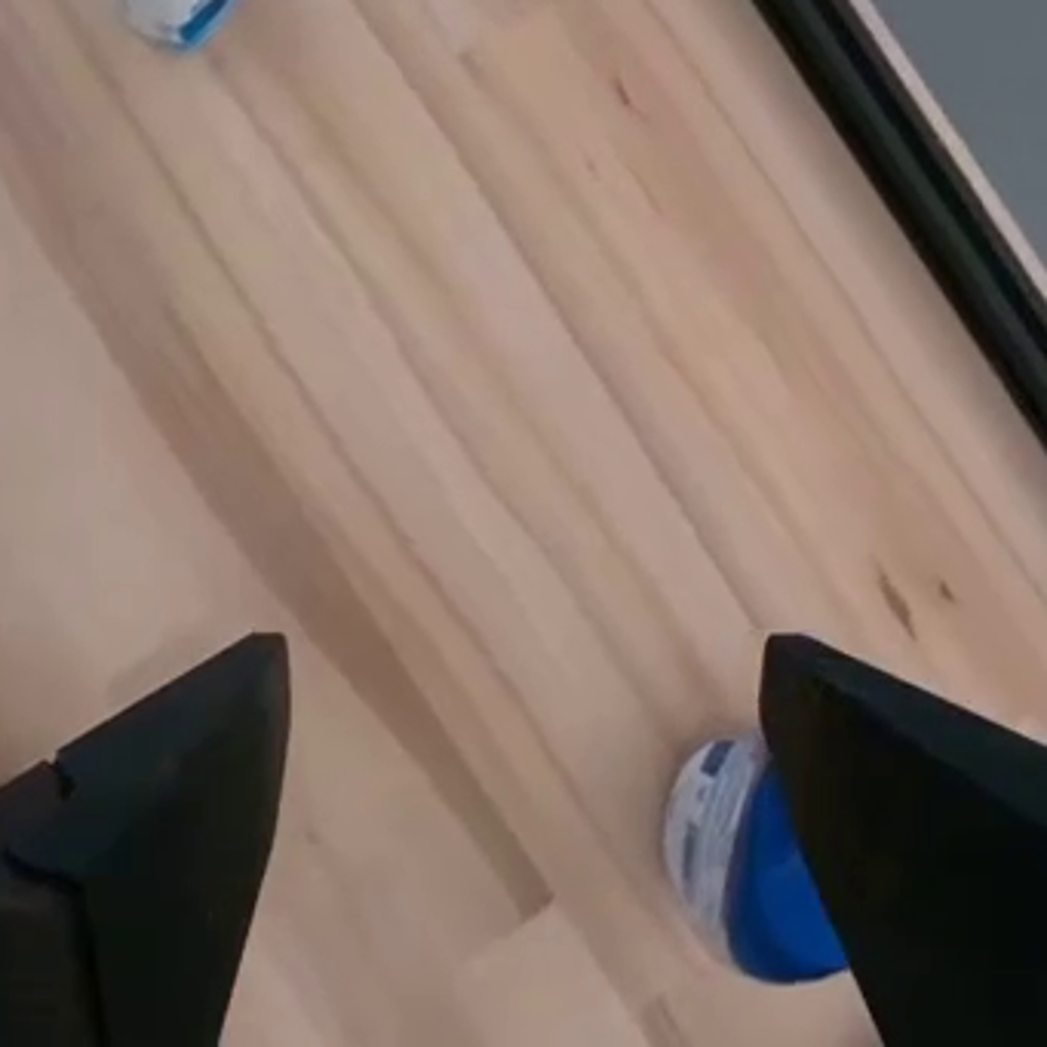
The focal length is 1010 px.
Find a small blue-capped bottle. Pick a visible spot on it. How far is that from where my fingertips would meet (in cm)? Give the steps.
Where the fingertips would meet: at (543, 670), depth ≈ 10.9 cm
Small blue-capped bottle: at (735, 861), depth ≈ 29.1 cm
Forward = object depth − fingertip depth = 29.1 − 10.9 = 18.2 cm
Right of the fingertips ≈ 7.4 cm
Down from the fingertips ≈ 8.7 cm
Distance = √(forward² + right² + down²) = √(18.2² + 7.4² + 8.7²) = 21.5 cm
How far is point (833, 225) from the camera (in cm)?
38.4
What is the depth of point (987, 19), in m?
1.339
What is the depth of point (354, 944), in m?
0.351
